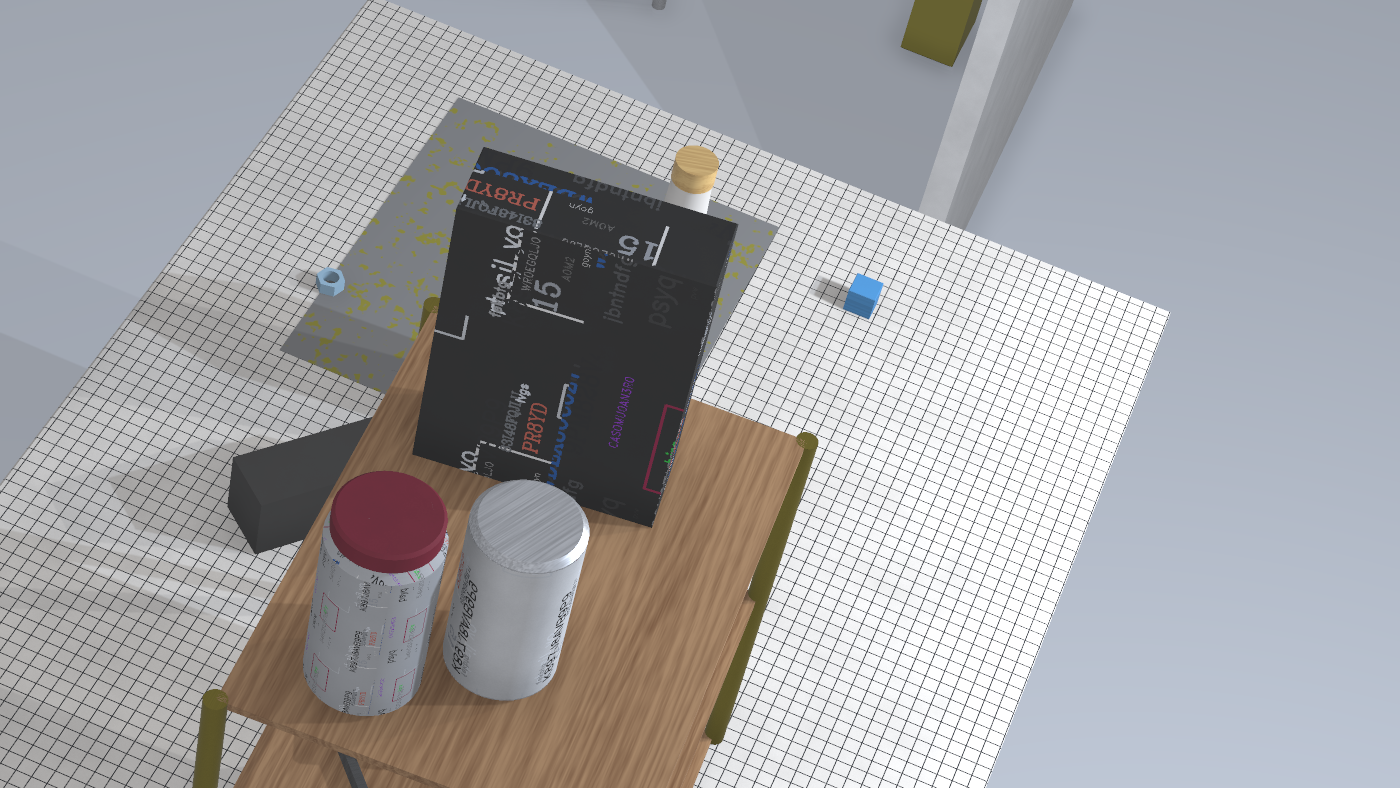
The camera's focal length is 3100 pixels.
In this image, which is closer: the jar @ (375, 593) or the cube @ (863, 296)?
the jar
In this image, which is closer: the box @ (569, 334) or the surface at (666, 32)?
the box @ (569, 334)
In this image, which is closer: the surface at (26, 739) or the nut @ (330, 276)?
the surface at (26, 739)
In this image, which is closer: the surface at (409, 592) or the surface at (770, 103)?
the surface at (409, 592)
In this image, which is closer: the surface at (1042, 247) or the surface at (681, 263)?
the surface at (681, 263)
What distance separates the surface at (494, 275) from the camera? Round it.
174 centimetres
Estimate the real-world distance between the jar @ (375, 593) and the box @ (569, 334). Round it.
21 centimetres
